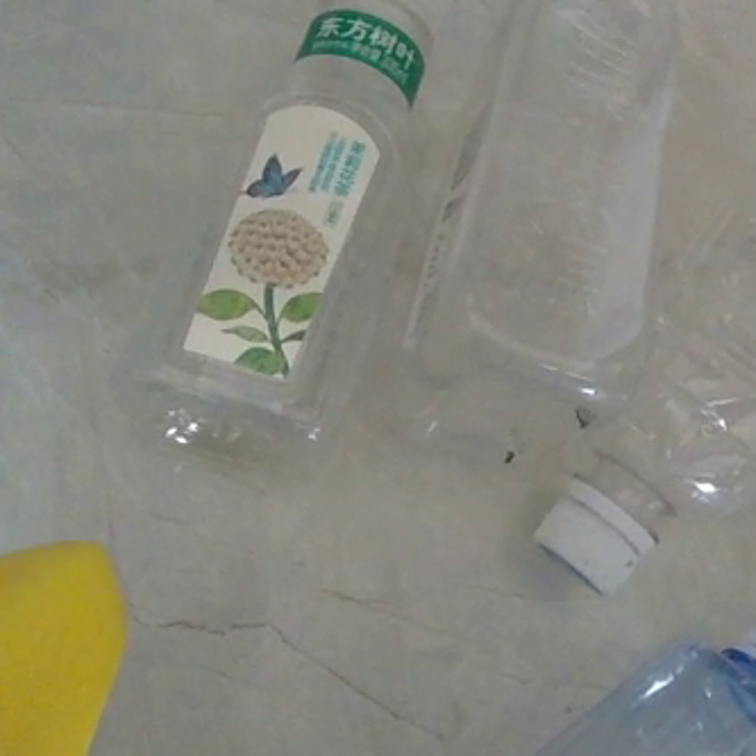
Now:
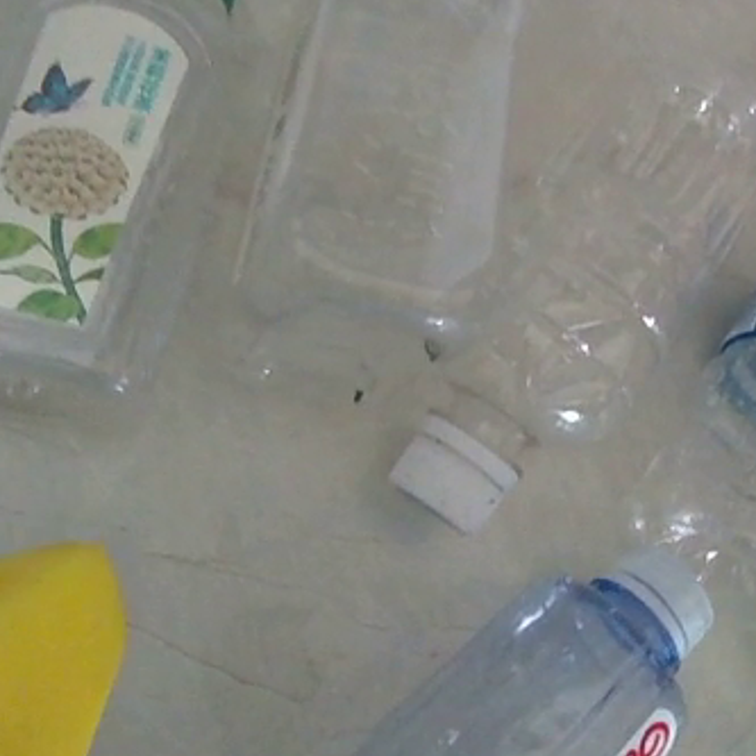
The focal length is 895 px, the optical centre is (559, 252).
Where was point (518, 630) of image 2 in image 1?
[649, 693]
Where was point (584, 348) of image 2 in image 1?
[721, 423]
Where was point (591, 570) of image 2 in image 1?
[722, 640]
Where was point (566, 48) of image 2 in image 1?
[707, 139]
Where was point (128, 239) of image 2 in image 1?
[324, 306]
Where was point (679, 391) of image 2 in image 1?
out of view
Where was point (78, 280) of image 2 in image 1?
[284, 340]
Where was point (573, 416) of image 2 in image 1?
[708, 488]
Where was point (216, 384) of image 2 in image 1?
[384, 439]
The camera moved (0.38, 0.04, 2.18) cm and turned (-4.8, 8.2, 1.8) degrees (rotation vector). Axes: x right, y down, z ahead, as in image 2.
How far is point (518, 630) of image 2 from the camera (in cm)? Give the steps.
Same point in image 1: (649, 693)
Lens distortion: small
Without the rotation = (649, 693) rotated by (4.8, -8.2, -1.8) degrees = (532, 600)
Shift in y = 600 - 630 = -30 px
Pixels from centre = 600 - 252 = 348 px
Depth = (focal length * move down - pixels from centre * move ahead) / shift = (895 * 0.04 - 348 * 2.18) / (-30) = (35.8 - 758.64) / (-30) = -722.84 / (-30) = 24.1 cm
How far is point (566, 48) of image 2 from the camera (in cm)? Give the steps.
Same point in image 1: (707, 139)
Lens distortion: small
Without the rotation = (707, 139) rotated by (4.8, -8.2, -1.8) degrees = (574, 61)
Shift in y = 61 - 48 = 13 px
Pixels from centre = 61 - 252 = -191 px
Depth = (focal length * move down - pixels from centre * move ahead) / shift = (895 * 0.04 - (-191) * 2.18) / 13 = (35.8 - (-416.38)) / 13 = 452.18 / 13 = 34.8 cm
